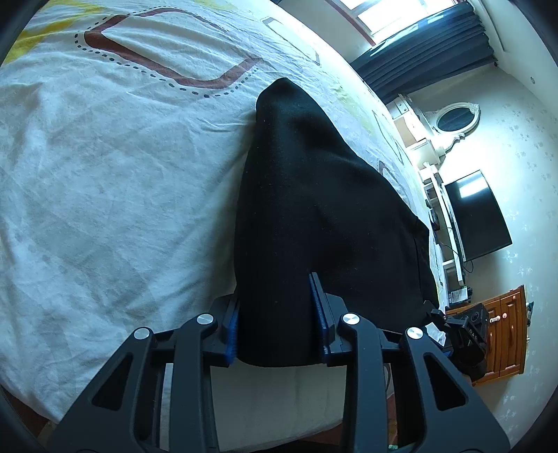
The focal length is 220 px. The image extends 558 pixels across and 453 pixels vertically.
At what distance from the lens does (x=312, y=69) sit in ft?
1.382

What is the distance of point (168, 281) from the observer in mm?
100

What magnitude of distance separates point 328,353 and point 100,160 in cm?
14.8

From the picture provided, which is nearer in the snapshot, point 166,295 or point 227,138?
point 166,295

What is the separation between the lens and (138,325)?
0.265 ft

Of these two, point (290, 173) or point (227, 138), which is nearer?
point (290, 173)

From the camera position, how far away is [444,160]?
1873 mm

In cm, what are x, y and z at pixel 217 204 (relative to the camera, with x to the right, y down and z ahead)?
(-4.0, -1.4, 13.7)

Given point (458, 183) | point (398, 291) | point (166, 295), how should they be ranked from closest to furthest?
point (166, 295), point (398, 291), point (458, 183)

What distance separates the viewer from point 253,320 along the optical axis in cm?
8.6

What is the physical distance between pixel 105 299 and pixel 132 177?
69 millimetres

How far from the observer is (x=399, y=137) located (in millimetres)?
1072

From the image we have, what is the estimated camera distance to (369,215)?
6.90 inches

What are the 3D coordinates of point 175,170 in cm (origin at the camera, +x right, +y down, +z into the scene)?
(-6.6, -3.5, 12.3)

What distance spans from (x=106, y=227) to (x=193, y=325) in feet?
0.227

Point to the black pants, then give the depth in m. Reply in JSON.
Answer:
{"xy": [314, 209], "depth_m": 0.127}

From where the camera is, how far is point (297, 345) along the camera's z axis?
8.2 cm

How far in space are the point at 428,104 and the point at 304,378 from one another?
347.6 cm
